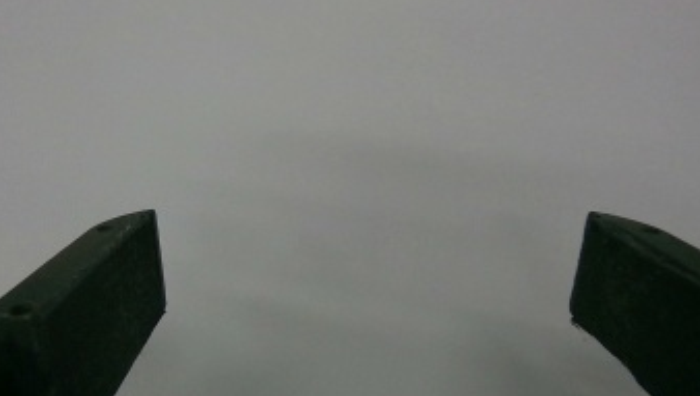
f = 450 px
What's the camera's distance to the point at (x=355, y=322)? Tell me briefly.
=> The distance between the lens and the point at (x=355, y=322) is 11.2 cm.
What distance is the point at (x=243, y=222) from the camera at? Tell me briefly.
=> Along the camera's viewing axis, the point at (x=243, y=222) is 13.0 cm out.
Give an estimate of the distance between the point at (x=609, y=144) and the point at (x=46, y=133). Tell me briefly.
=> The point at (x=609, y=144) and the point at (x=46, y=133) are 19.2 cm apart.
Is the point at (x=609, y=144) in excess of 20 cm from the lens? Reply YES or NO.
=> NO
